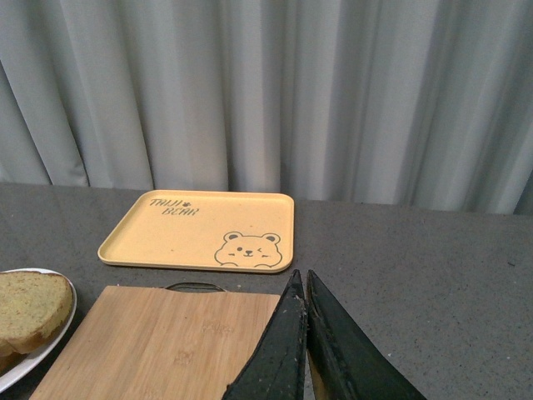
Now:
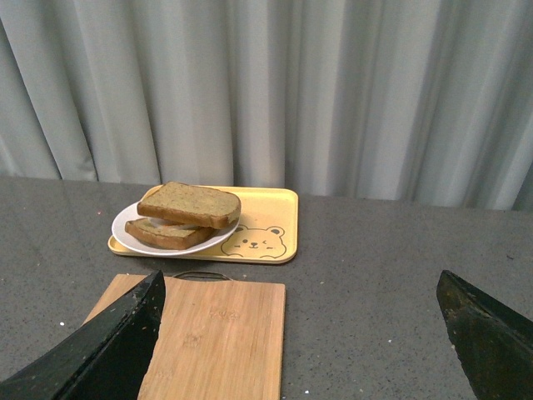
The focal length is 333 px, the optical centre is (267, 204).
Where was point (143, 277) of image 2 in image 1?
[134, 288]
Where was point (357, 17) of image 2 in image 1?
[353, 17]
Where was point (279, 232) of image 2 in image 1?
[274, 239]
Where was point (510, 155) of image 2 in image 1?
[510, 158]
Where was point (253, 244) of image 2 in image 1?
[248, 252]
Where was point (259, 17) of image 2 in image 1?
[252, 18]
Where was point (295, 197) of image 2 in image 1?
[291, 203]
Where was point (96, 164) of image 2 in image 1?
[87, 169]
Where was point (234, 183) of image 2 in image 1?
[228, 188]
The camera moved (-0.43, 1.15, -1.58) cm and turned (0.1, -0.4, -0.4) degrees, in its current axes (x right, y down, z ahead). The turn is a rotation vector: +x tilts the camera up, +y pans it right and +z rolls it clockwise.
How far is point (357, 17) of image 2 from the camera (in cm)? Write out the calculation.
In image 1: (353, 17)
Lens distortion: small
Corrected for the turn = (353, 17) rotated by (-0.1, 0.4, 0.4) degrees = (357, 18)
Shift in y = 18 − 17 = 1 px, too small to triangulate
Depth by eye ≈ 55.5 cm
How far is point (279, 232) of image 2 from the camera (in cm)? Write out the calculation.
In image 1: (274, 239)
Lens distortion: small
Corrected for the turn = (274, 239) rotated by (-0.1, 0.4, 0.4) degrees = (276, 240)
Shift in y = 240 − 232 = 8 px, too small to triangulate
Depth by eye ≈ 58.2 cm
